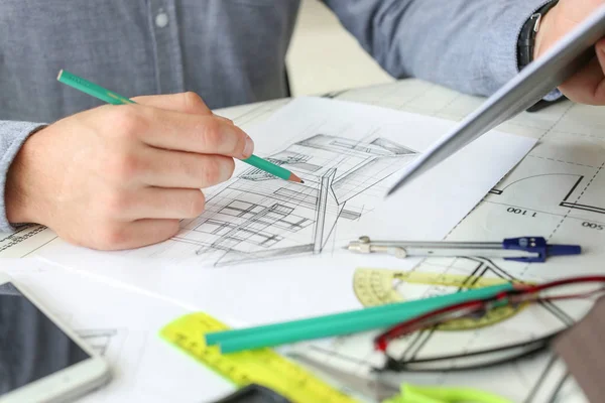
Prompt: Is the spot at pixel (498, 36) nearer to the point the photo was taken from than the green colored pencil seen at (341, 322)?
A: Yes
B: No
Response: B

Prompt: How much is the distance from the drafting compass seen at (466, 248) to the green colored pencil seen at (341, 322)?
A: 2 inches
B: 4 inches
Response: B

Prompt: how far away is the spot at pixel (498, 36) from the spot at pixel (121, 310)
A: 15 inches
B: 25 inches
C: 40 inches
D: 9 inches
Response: A

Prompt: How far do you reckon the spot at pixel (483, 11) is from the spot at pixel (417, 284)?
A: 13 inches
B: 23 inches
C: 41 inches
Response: A

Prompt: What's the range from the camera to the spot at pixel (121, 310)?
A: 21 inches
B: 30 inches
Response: A

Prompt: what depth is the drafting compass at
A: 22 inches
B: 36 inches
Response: A

